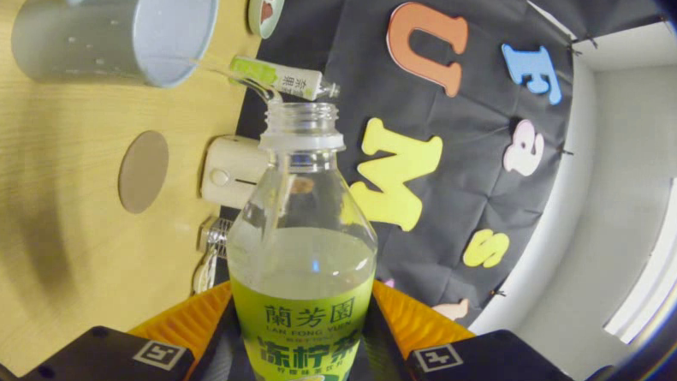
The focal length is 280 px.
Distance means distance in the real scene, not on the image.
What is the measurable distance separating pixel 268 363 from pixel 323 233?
82 mm

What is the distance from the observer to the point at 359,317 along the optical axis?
10.5cm

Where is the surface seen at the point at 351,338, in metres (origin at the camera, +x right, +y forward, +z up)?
(0.008, 0.106, -0.076)

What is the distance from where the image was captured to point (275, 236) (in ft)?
0.303

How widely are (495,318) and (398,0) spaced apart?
76.48 inches

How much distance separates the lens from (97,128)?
176mm

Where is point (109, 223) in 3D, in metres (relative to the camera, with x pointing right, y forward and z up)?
(-0.253, 0.228, -0.048)

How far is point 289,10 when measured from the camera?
1.919ft

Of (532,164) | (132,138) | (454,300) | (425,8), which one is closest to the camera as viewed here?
(132,138)

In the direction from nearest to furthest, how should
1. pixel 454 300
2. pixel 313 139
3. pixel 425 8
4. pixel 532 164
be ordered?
pixel 313 139 → pixel 425 8 → pixel 532 164 → pixel 454 300

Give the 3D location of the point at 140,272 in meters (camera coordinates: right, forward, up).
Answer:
(-0.286, 0.314, -0.148)

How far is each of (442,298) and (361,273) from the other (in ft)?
4.126

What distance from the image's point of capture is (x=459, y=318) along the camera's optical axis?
120.6 centimetres

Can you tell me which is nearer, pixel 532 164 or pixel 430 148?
pixel 430 148

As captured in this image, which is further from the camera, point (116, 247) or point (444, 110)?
point (444, 110)

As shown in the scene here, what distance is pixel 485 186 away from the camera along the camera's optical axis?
972 mm

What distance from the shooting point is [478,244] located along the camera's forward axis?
41.97 inches

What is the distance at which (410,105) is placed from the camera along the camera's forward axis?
78.2cm

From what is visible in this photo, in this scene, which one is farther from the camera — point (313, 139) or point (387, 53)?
point (387, 53)

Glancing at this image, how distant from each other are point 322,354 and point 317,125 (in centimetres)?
10.8

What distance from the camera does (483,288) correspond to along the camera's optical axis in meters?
1.175

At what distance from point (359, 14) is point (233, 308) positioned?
2.709ft

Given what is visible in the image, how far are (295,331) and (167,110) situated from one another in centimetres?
34.8
